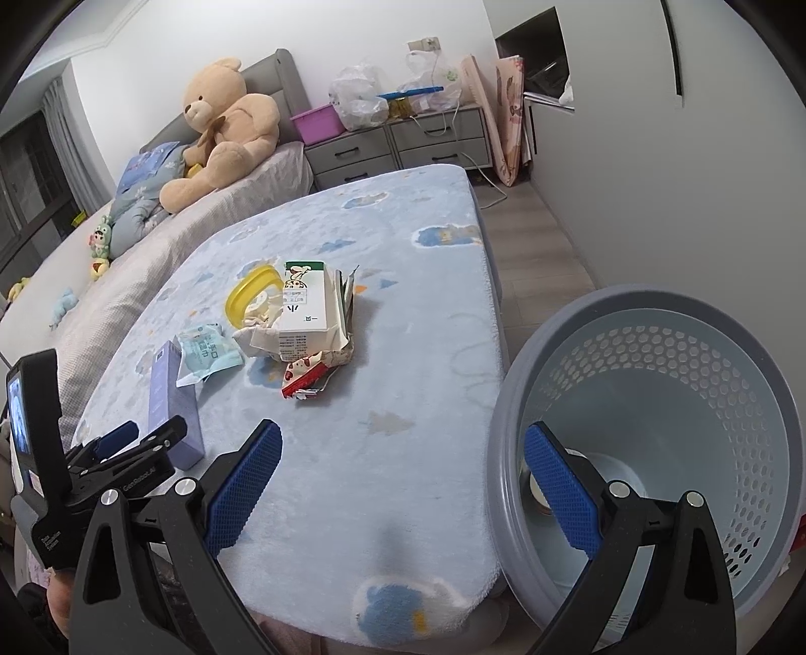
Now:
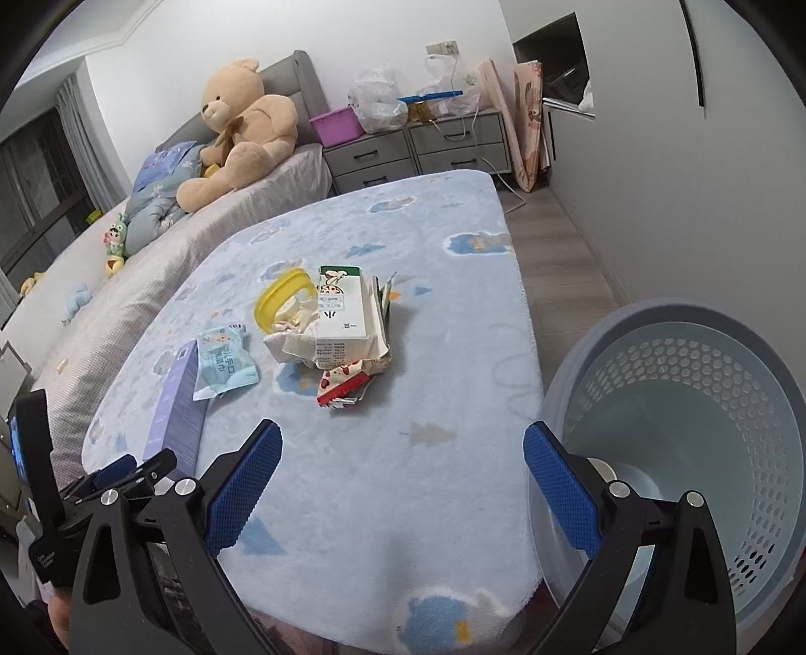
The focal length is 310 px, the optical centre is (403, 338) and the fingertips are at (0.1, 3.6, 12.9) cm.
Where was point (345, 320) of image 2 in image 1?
[307, 313]
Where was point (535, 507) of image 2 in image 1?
[493, 497]
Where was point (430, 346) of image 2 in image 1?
[392, 337]
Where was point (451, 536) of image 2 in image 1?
[407, 525]
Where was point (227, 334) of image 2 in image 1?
[205, 331]
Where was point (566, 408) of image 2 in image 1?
[523, 396]
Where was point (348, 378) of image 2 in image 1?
[309, 369]
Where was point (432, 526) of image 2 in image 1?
[388, 514]
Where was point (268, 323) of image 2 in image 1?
[238, 319]
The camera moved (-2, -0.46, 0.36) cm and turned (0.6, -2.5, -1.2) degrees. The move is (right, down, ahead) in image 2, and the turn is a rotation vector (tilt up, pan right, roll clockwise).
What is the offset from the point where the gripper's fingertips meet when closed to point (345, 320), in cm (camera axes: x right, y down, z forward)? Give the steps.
In image 1: (307, 313)
Lens distortion: too large to triangulate
Depth ≈ 22.7 cm
Right of the camera = (x − centre x) × depth / focal length = (345 − 403) × 22.7 / 310 = -4.2 cm
Down from the camera = (y − centre y) × depth / focal length = (320 − 338) × 22.7 / 310 = -1.3 cm
From the fingertips = (right, down, depth) − fingertips = (-4.2, -1.3, 22.7) − (0.1, 3.6, 12.9) = (-4.3, -4.9, 9.8) cm
Between the fingers? no
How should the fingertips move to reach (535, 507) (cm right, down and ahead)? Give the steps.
In image 1: (493, 497)
Lens distortion: too large to triangulate
Depth ≈ 13.1 cm
Right of the camera ≈ 6.8 cm
Down from the camera ≈ 8.7 cm
From the fingertips = (right, down, depth) − fingertips = (6.8, 8.7, 13.1) − (0.1, 3.6, 12.9) = (6.7, 5.1, 0.2) cm
Between the fingers? no
